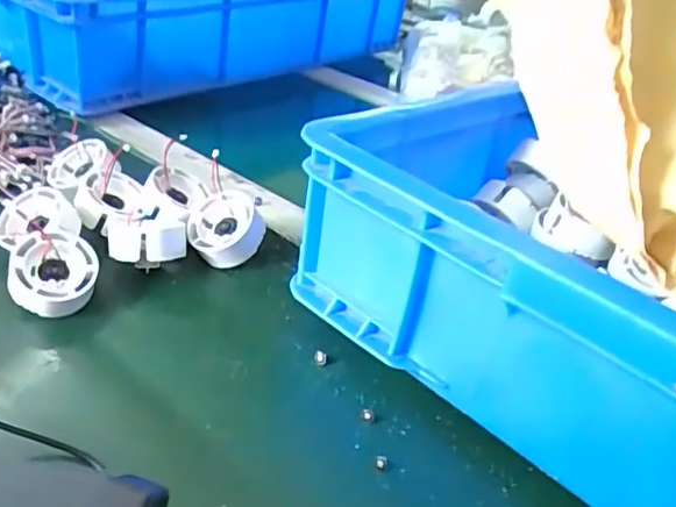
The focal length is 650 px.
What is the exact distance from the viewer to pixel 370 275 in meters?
0.387

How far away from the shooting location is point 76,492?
184 millimetres

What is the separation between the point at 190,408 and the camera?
0.377 meters

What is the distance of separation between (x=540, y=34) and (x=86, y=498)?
1.883ft

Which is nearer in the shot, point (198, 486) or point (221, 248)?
point (198, 486)

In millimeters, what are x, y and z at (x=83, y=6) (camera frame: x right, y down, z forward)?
(-244, -237, 607)

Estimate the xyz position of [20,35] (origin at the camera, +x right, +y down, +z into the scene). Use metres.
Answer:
(-0.333, -0.229, 0.662)

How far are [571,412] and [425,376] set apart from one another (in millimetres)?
85

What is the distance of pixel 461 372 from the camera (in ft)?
1.204

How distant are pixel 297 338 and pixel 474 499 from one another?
0.149 m

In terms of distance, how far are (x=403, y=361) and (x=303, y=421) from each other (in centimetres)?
6.9

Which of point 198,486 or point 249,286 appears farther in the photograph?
point 249,286

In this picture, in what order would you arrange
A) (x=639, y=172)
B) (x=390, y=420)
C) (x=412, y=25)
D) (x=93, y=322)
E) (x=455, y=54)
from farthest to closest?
(x=412, y=25) → (x=455, y=54) → (x=93, y=322) → (x=390, y=420) → (x=639, y=172)

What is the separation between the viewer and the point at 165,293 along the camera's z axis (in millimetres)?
463

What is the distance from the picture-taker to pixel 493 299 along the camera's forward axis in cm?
32.3

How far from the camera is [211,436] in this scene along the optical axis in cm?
36.6

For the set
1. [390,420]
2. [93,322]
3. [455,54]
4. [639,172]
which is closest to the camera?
[639,172]

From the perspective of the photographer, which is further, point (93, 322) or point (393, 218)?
point (93, 322)

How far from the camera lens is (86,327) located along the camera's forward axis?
0.422 m

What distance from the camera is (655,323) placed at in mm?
254

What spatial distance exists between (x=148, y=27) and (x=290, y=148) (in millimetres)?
250

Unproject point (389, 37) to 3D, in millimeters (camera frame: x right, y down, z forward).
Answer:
(82, -348, 1049)

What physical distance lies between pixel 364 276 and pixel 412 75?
19.09 inches
